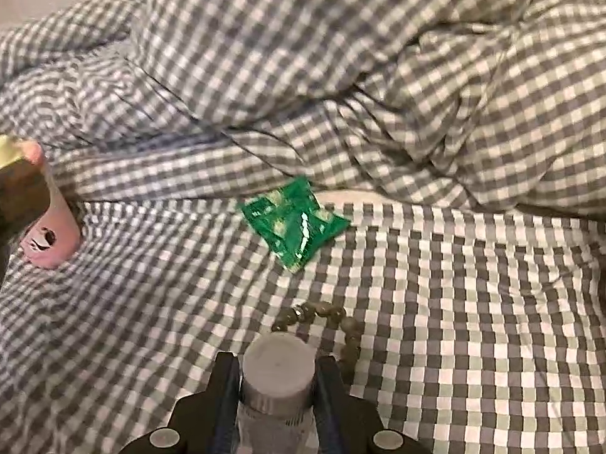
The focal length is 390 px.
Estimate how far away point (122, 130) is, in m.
0.38
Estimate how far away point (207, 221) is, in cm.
38.8
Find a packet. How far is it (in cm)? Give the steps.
Pixel: (287, 216)
Endpoints: (266, 241), (315, 198)
Span in pixels = sqrt((315 - 266)**2 + (241 - 198)**2) = 65 px
Actual span ~ 5.7 cm
Distance = focal length * actual span / span in pixels = 390 * 5.7 / 65 = 34.2 cm
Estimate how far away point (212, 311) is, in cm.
30.3
